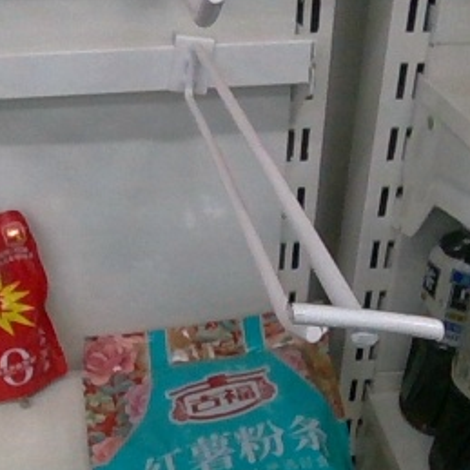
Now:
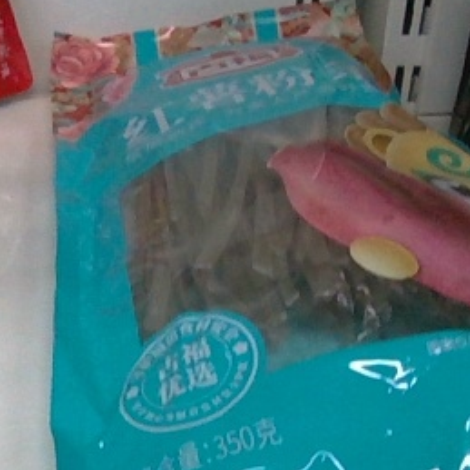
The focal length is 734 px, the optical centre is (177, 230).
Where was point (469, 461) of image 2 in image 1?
out of view
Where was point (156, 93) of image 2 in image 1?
[167, 426]
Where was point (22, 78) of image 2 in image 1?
[59, 369]
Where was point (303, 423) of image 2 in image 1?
out of view
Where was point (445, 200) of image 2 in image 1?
out of view
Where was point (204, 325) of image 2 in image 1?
out of view
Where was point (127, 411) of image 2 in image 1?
out of view
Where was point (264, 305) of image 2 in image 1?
out of view
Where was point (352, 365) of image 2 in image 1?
out of view
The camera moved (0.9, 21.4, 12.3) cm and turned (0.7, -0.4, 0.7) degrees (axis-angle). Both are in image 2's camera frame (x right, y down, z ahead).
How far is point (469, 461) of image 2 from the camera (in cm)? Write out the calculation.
In image 1: out of view, so can't triangulate
Depth by eye ≈ 17.1 cm
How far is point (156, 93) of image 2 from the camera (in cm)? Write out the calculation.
In image 1: (167, 426)
Lens distortion: small
With the camera's turn undone = (167, 426) rotated by (-0.7, 0.4, -0.7) degrees = (175, 436)
Disparity in y = 436 − 93 = 343 px
Pixels from centre = 436 − 230 = 206 px
Depth = (focal length × move down − pixels from centre × move ahead) / disparity = (734 × 21.4 − 206 × 12.3) / 343 = (15707.6 − 2533.8) / 343 = 13173.8 / 343 = 38.4 cm
